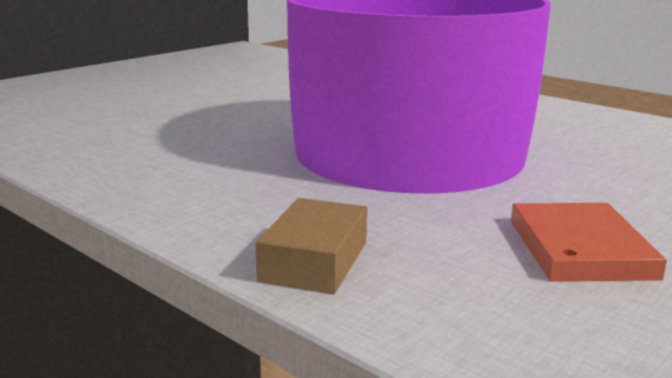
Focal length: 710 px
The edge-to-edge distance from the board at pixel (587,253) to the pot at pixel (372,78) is 2.2 inches.
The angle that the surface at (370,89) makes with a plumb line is 1°.
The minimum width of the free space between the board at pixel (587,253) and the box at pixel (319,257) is 3.9 inches.
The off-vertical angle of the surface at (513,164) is 7°.
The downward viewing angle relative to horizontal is 21°.
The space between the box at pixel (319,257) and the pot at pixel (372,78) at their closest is 3.4 inches.
